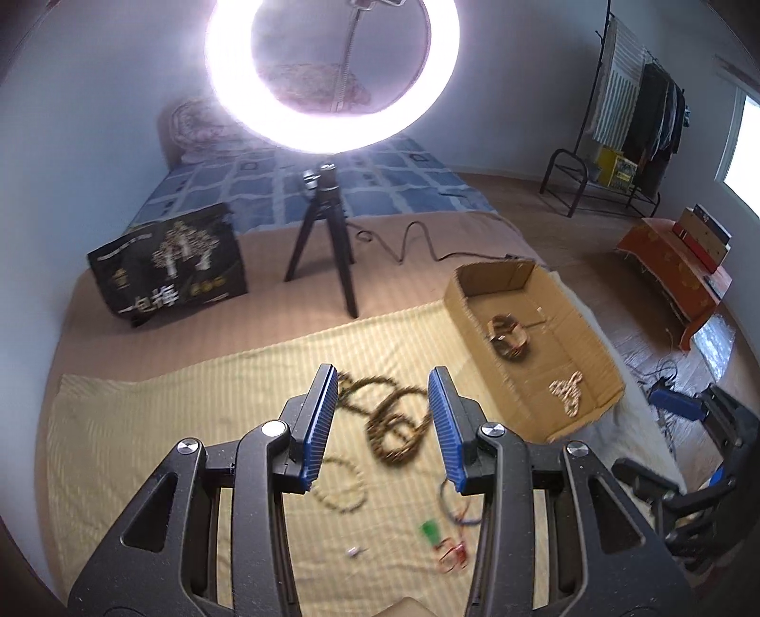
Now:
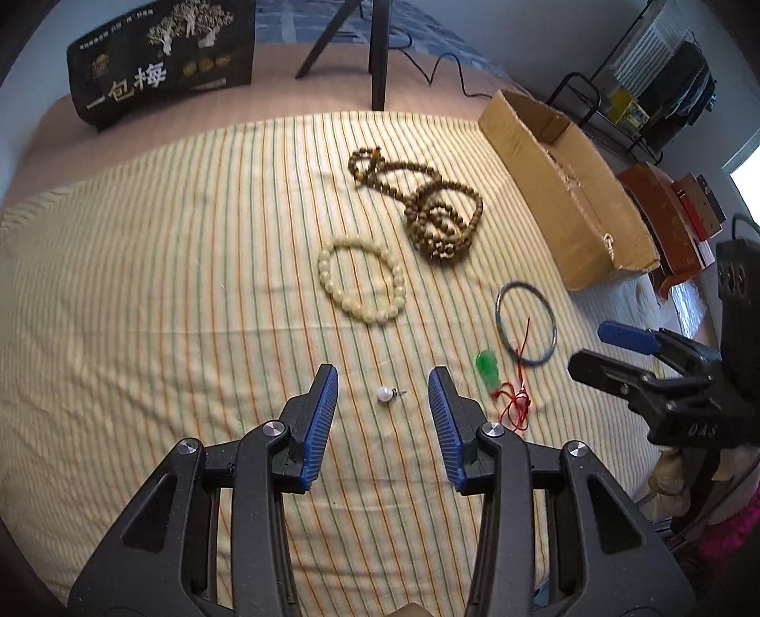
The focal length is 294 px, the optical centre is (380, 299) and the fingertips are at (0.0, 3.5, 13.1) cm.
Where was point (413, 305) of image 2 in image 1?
[373, 497]
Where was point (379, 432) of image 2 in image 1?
[349, 571]
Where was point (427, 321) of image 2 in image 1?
[383, 506]
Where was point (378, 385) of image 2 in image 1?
[349, 546]
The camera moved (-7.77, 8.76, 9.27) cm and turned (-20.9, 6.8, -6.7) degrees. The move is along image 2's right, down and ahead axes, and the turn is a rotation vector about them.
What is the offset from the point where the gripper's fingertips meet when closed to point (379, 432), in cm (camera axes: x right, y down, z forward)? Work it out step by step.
In image 1: (349, 571)
Lens distortion: too large to triangulate
Estimated depth: about 15.7 cm
Right of the camera: about -0.1 cm
Down from the camera: about 7.7 cm
From the fingertips = (right, down, depth) - fingertips = (-0.1, 7.7, 15.7) - (0.0, 3.5, 13.1) = (-0.1, 4.2, 2.6) cm
Between the fingers? no
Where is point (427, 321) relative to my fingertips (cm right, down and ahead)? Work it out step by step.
In image 1: (383, 506)
Lens distortion: noticeable, but triangulation still works here
Without the rotation = (383, 506) rotated by (20.9, -6.8, 6.7) degrees = (335, 372)
Shift in x = 335 - 427 = -92 px
Pixels from centre = 335 - 380 = -45 px
Depth = (focal length * move right - pixels from centre * move ahead) / shift = (294 * (-7.77) - (-45) * 9.27) / (-92) = (-2284.38 - (-417.15)) / (-92) = -1867.23 / (-92) = 20.3 cm
Right of the camera = (x - centre x) * depth / focal length = (427 - 380) * 20.3 / 294 = 3.2 cm
Down from the camera = (y - centre y) * depth / focal length = (321 - 299) * 20.3 / 294 = 1.5 cm
From the fingertips = (right, down, depth) - fingertips = (3.2, 1.5, 20.3) - (0.0, 3.5, 13.1) = (3.2, -2.0, 7.2) cm
Between the fingers? no
